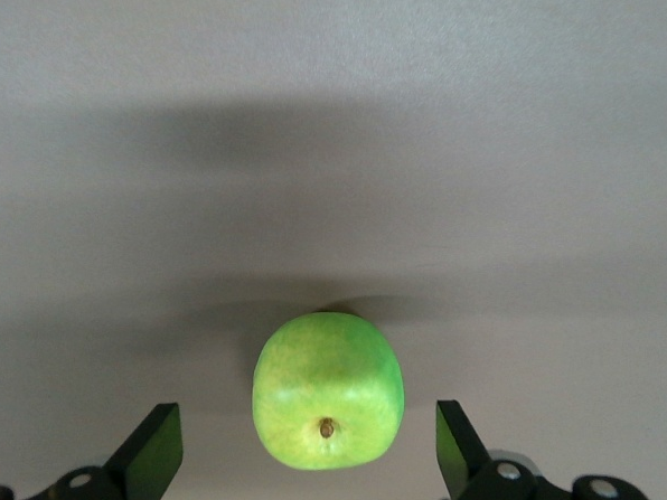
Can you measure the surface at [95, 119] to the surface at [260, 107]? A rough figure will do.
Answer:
Estimated: 0.09 m.
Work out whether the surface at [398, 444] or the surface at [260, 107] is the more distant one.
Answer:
Probably the surface at [398, 444].
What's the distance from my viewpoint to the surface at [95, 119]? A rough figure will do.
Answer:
Around 0.22 m.
